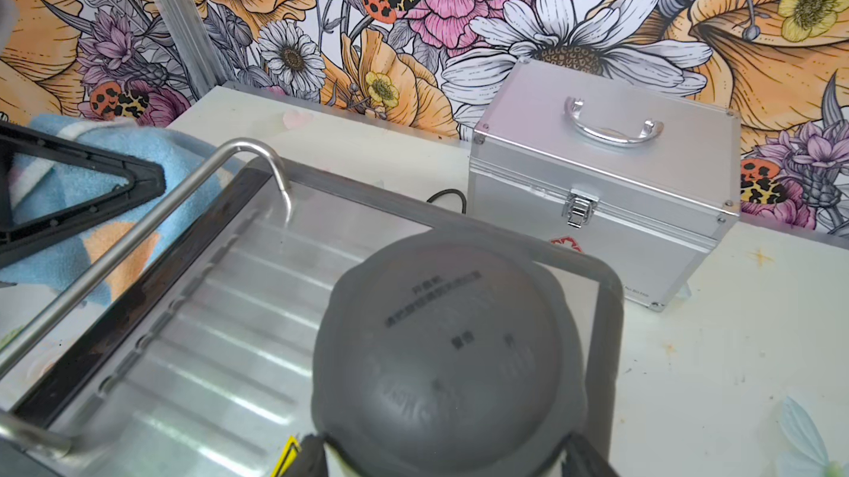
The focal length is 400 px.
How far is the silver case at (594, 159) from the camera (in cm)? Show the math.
Actual size ≈ 25.7 cm
Opposite edges: (491, 104), (727, 230)
Size in pixels = √((727 − 491)² + (230 − 104)²) = 268 px
Distance from the camera = focal length × actual size ÷ size in pixels = 400 × 25.7 ÷ 268 = 38.4 cm
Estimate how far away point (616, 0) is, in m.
0.466
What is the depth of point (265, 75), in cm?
71.9
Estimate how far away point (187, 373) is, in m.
0.152
